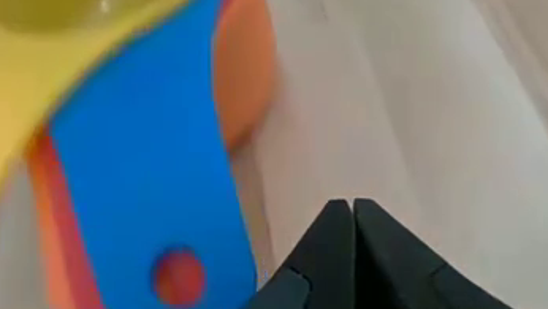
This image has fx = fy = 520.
Figure out whether the spot at pixel (463, 303) or the spot at pixel (374, 92) is nearer the camera.

spot at pixel (463, 303)

Tell me the distance from the viewpoint to the spot at pixel (323, 19). Report lengths in m.

0.195

Quick one: depth of the spot at pixel (129, 171) (m)?

0.105

How long would a straight line from the spot at pixel (463, 303) to the spot at pixel (323, 19) be (m)?

0.150

I want to know how far the spot at pixel (62, 57) is from the spot at pixel (374, 92). Report lengths in m.

0.098

